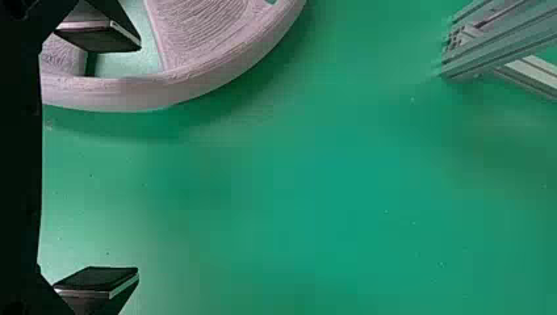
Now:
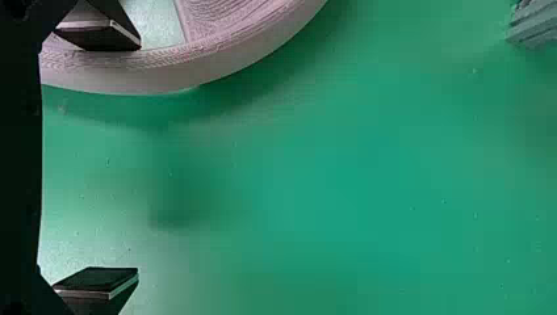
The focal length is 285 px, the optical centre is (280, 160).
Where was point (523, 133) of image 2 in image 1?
[454, 153]
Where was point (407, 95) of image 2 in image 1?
[356, 119]
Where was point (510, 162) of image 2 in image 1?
[443, 177]
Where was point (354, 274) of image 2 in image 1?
[307, 274]
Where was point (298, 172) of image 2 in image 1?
[260, 184]
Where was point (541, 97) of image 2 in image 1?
[468, 124]
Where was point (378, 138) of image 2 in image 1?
[331, 156]
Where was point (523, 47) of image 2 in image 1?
[452, 82]
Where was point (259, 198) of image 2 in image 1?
[225, 207]
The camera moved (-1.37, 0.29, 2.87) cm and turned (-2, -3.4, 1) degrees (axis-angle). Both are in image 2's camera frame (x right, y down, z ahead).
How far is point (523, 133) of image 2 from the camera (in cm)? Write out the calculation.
Match in image 1: (454, 153)
Lens distortion: small
Without the rotation = (454, 153) rotated by (2, 3.4, -1) degrees = (478, 139)
Disparity in x = 478 − 523 = -45 px
Pixels from centre = 478 − 280 = 198 px
Depth = (focal length × move right − pixels from centre × move ahead) / disparity = (285 × (-1.37) − 198 × 2.87) / (-45) = (-390.45 − 568.26) / (-45) = -958.71 / (-45) = 21.3 cm
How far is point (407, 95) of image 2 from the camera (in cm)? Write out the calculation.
Match in image 1: (356, 119)
Lens distortion: small
Without the rotation = (356, 119) rotated by (2, 3.4, -1) degrees = (374, 106)
Disparity in x = 374 − 407 = -33 px
Pixels from centre = 374 − 280 = 94 px
Depth = (focal length × move right − pixels from centre × move ahead) / disparity = (285 × (-1.37) − 94 × 2.87) / (-33) = (-390.45 − 269.78) / (-33) = -660.23 / (-33) = 20.0 cm
